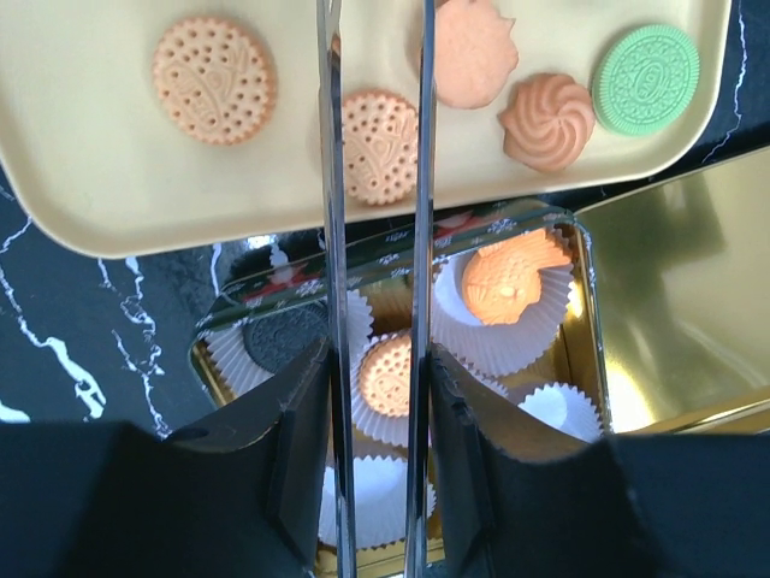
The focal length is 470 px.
Question: Right or left — which way should the gripper go to line up with the cream tray at pixel column 72, row 157?
Answer: Left.

Question: From the viewpoint of the camera, is the cream tray at pixel column 72, row 157 to the right or left of the black cookie?
Answer: Left.

Question: If the cream tray at pixel column 72, row 157 stays put, which way does the swirl go to reach it, right or left?
Answer: Left.

Question: Is the cream tray at pixel column 72, row 157 down or up from the black cookie as it appears in the image?
Answer: Up.

